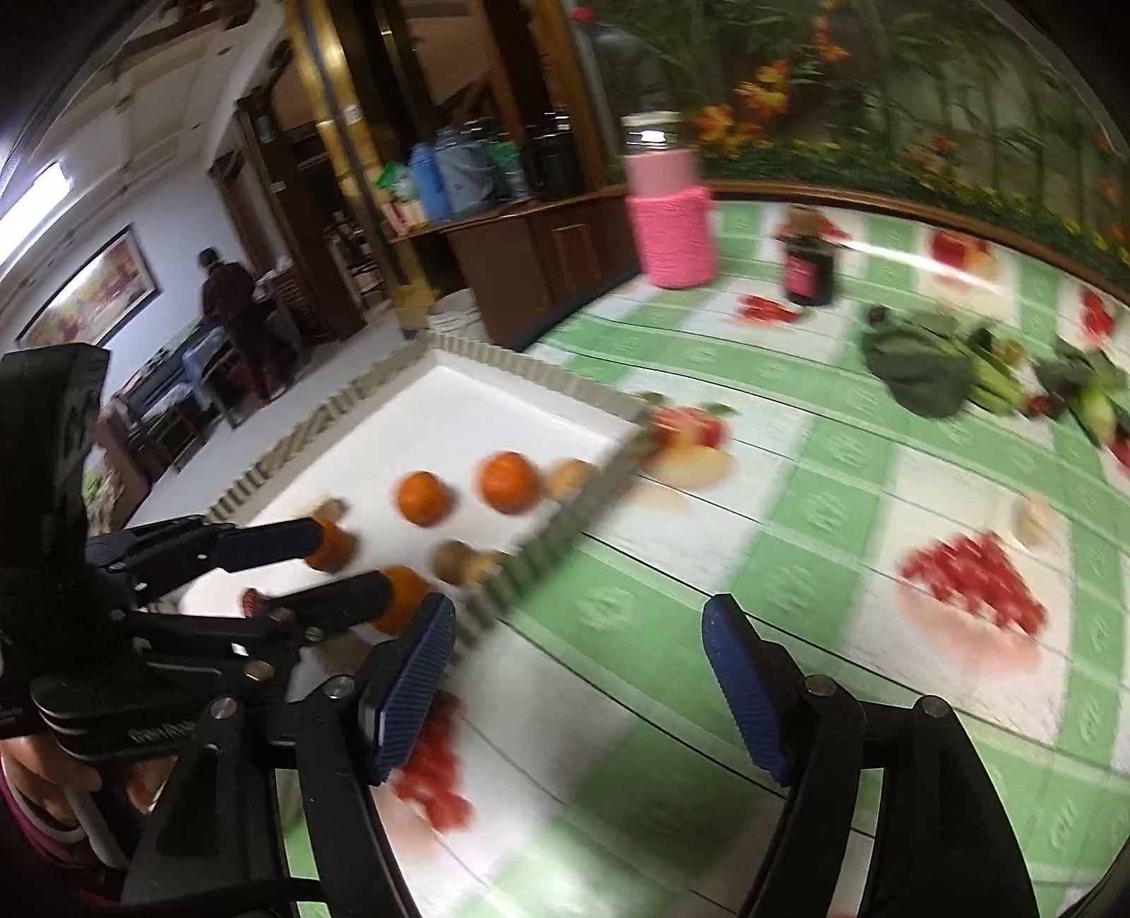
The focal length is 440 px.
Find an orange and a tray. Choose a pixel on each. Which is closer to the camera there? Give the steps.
Orange: at (508, 479), depth ~ 22.2 cm
Tray: at (449, 400), depth ~ 32.2 cm
Depths: 22.2 < 32.2
Closer: orange
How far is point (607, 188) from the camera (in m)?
1.151
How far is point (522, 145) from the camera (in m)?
1.127
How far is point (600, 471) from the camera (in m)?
0.203
